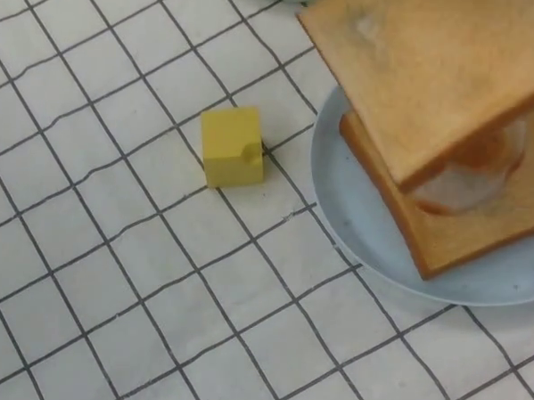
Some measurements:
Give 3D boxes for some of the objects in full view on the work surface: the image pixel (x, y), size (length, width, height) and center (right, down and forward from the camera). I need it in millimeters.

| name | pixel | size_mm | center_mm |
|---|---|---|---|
| yellow cube | [232, 141] | [36, 35, 34] | [-23, -29, 513] |

